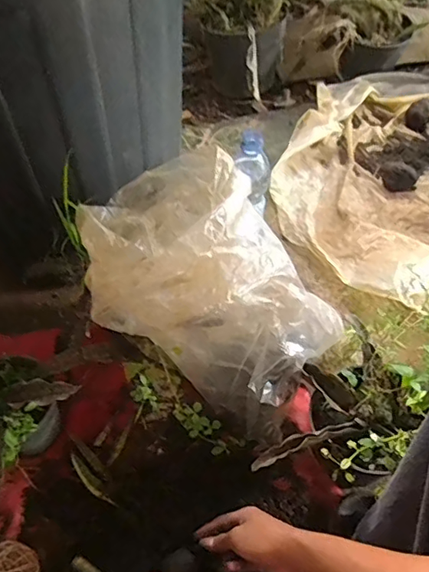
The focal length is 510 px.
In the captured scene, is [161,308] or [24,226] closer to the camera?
[161,308]

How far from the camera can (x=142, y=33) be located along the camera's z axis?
0.652 m

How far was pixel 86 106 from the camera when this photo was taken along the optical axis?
649 mm

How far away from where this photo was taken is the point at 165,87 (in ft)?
2.421

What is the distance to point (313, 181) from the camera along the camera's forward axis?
1.048m

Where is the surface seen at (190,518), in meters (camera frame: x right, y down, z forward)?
(-0.032, 0.309, 0.626)

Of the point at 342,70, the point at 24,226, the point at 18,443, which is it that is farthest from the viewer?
the point at 342,70

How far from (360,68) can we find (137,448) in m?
0.941

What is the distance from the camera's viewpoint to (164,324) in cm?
58.4

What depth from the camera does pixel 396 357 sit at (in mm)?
589

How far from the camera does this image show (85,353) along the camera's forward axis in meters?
0.699

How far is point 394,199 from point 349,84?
0.328 meters

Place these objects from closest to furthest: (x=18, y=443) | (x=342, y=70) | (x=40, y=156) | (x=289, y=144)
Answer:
(x=18, y=443), (x=40, y=156), (x=289, y=144), (x=342, y=70)

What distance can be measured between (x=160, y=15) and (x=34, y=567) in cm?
68.9

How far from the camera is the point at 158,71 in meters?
0.709

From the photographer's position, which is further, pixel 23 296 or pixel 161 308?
pixel 23 296

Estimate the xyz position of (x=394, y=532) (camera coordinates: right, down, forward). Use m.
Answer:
(0.186, 0.258, 0.504)

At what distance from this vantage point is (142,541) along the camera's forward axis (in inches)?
23.81

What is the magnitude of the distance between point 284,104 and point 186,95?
238 millimetres

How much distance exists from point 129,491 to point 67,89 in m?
0.509

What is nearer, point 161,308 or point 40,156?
point 161,308

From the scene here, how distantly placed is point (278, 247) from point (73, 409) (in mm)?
395

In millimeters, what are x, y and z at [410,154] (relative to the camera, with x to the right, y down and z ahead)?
(372, -239, 1059)
